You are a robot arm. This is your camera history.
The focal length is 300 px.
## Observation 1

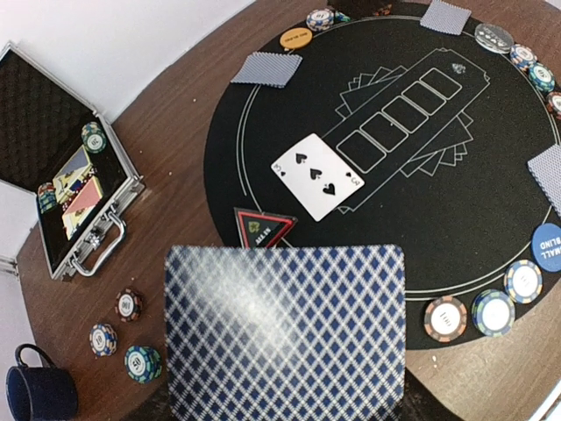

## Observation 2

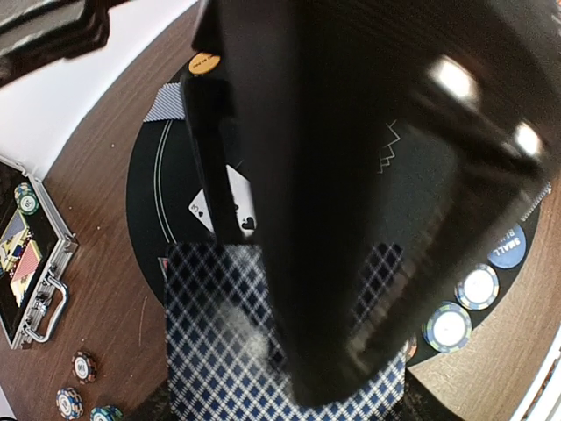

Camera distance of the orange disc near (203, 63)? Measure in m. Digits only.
0.362
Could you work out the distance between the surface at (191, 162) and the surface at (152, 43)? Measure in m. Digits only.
0.312
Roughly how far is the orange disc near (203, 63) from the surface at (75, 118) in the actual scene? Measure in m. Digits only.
0.267
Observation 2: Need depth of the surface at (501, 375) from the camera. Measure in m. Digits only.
0.186
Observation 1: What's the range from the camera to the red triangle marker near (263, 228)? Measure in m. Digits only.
0.296
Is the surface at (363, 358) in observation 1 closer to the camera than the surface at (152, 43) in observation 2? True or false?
True
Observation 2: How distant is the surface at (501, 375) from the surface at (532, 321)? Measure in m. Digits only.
0.056
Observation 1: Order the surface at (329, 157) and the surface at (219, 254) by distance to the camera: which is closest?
surface at (219, 254)
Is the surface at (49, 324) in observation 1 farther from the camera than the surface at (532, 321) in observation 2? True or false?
True
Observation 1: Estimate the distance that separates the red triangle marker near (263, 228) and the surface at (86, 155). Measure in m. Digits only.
0.348
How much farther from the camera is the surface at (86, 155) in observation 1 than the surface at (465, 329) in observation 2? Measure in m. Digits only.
0.207
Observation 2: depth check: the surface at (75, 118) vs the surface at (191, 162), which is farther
surface at (75, 118)
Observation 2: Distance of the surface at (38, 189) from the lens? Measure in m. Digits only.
0.350
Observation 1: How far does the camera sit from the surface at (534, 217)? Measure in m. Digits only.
0.224
